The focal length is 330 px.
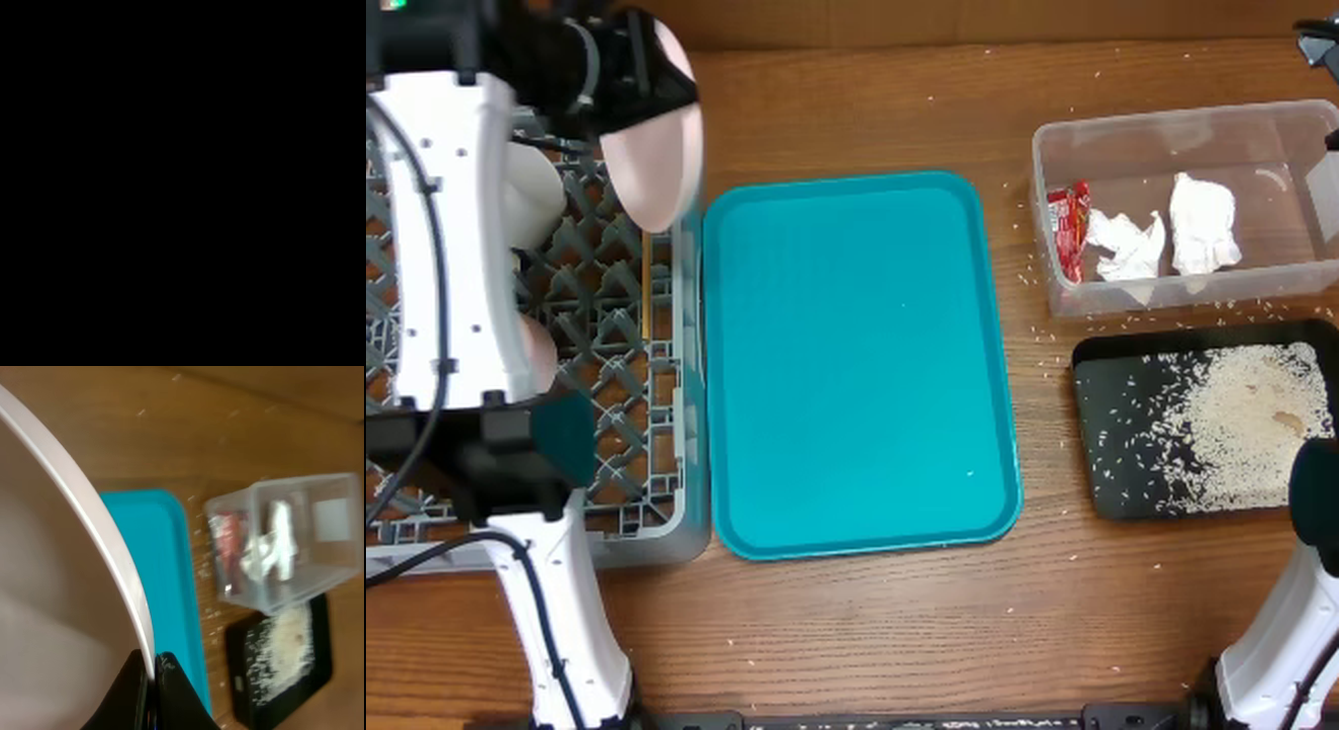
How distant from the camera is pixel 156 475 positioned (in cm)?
45.7

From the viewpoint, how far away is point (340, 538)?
0.67 m

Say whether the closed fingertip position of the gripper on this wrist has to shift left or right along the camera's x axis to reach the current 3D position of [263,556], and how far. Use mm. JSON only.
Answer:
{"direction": "right", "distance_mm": 144}

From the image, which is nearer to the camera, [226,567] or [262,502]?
[226,567]

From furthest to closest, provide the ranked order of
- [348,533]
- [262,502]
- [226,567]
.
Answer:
[348,533] > [262,502] > [226,567]

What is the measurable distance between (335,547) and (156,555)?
1.338 ft

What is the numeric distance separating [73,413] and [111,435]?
54mm

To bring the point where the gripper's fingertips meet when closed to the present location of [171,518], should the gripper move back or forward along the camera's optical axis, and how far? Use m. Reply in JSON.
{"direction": "forward", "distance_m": 0.373}

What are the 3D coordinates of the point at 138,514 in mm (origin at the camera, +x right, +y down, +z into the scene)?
(-59, -45, 432)

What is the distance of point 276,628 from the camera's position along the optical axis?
24.83 inches

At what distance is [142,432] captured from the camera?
0.44 m

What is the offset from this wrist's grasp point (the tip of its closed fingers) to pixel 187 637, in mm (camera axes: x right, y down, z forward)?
(17, 97, 389)

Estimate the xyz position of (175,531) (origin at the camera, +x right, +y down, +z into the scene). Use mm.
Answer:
(-11, -24, 469)

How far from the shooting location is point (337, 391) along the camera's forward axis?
2.144 feet

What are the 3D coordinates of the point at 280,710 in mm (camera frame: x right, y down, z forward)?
(175, 290, 601)

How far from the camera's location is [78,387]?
0.38 m

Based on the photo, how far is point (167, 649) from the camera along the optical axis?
46.1cm

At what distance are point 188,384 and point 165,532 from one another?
23.2cm

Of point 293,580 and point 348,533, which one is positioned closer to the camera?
point 293,580

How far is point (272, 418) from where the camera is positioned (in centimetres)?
64.2

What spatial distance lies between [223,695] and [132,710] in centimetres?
52.7

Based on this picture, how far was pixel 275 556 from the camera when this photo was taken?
1.888 feet

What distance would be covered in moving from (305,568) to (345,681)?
34.5 cm

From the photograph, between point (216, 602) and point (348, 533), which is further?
point (348, 533)

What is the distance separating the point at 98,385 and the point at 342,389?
1.587 feet

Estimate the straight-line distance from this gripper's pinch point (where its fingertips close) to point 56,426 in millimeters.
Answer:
348

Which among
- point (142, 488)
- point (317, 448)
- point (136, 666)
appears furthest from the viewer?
point (317, 448)
